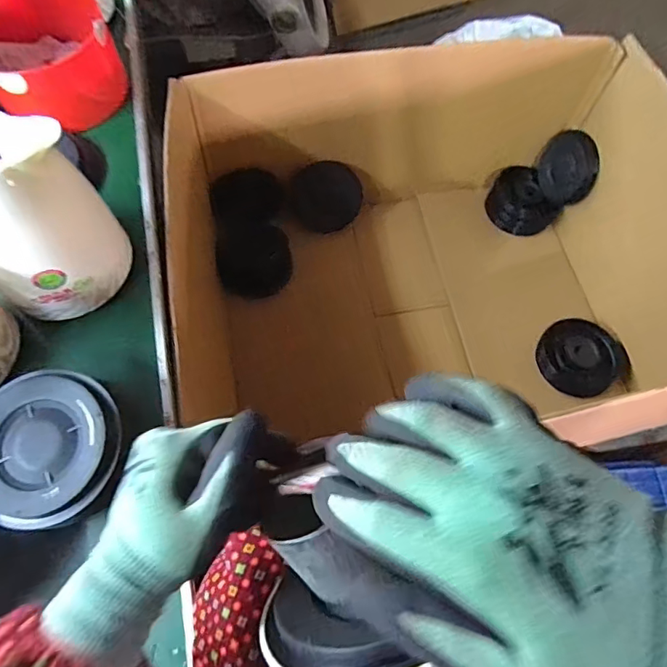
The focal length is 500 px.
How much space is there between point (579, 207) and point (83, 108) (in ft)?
3.183

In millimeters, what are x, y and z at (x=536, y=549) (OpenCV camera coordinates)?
(71, 76, 178)

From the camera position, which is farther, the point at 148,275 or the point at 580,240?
the point at 580,240

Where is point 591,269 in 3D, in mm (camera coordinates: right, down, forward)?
(566, -141, 1108)

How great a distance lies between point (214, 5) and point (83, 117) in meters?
0.683

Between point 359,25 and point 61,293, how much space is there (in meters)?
1.627

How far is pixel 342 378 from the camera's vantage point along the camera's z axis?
3.283 ft

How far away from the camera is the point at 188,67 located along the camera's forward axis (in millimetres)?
1270

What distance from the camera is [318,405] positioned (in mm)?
979

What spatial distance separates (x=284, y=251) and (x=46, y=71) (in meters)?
0.516

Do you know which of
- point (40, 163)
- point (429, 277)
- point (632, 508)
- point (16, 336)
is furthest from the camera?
point (429, 277)

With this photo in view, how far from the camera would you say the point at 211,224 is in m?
0.991

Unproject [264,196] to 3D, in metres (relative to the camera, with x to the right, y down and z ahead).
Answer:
(-0.139, -0.277, 1.019)

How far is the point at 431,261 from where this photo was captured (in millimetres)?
1116

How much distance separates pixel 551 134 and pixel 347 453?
110.3cm

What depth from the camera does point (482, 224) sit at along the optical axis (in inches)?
46.42

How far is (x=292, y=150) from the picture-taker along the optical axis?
0.998 meters

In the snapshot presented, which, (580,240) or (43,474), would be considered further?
(580,240)

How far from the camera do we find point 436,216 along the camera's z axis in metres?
1.172

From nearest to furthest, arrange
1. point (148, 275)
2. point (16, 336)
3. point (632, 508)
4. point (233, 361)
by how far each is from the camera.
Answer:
point (632, 508) → point (16, 336) → point (148, 275) → point (233, 361)

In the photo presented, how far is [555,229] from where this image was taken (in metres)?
1.170

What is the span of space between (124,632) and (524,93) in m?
1.183

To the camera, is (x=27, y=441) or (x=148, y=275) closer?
(x=27, y=441)
